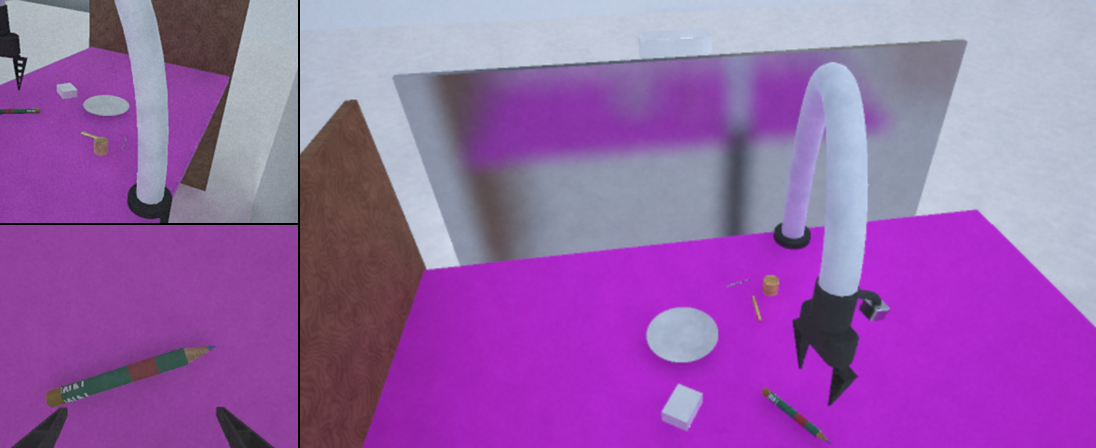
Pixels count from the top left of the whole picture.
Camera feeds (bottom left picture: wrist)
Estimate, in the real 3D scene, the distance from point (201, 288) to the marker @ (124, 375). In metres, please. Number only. 0.090
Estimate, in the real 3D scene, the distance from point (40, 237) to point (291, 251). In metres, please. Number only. 0.182
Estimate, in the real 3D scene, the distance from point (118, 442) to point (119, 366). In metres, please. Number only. 0.079
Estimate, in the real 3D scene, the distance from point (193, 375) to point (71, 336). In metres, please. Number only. 0.106
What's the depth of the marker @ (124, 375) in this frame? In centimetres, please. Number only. 22.0
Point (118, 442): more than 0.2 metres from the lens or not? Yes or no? Yes.
